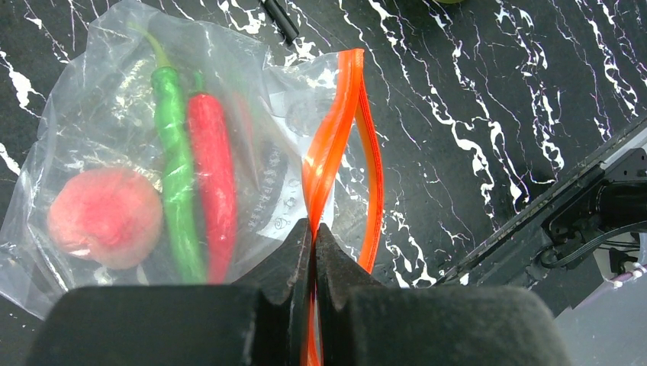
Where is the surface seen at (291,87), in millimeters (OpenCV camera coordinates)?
(-25, -93, 310)

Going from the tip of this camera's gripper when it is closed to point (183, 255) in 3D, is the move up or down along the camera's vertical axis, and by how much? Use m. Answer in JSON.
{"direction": "down", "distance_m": 0.037}

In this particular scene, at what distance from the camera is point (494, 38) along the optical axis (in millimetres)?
382

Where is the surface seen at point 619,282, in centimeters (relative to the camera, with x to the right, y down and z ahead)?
(39.3, 12.6, 42.5)

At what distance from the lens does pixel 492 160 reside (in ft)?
1.231

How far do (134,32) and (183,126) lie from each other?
9.0 centimetres

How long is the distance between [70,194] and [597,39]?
619 mm

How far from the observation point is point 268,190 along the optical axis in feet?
0.942

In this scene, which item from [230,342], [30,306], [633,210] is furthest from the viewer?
[633,210]

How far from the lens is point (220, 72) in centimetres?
29.2

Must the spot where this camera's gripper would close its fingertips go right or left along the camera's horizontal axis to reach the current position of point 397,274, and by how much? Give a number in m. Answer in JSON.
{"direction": "right", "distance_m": 0.083}

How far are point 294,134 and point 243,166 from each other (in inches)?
2.13

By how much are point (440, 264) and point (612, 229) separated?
0.226 m

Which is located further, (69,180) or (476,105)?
(476,105)

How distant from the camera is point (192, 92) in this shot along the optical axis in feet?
0.920

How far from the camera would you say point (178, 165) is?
266mm

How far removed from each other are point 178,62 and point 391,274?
282mm

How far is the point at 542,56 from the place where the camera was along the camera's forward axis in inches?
15.84

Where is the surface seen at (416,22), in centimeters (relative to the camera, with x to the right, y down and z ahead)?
(10.6, -17.6, 35.3)

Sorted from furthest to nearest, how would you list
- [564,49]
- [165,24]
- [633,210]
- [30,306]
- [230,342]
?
[564,49] > [633,210] > [165,24] > [30,306] > [230,342]

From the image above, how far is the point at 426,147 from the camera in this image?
35.1cm

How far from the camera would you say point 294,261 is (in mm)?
95

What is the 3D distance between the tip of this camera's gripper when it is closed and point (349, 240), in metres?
0.180

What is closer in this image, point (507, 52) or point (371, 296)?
point (371, 296)

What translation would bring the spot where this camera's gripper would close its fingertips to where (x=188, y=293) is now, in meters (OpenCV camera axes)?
(-0.011, -0.007, -0.115)

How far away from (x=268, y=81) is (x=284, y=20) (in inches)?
2.32

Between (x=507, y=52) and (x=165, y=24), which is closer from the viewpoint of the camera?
(x=165, y=24)
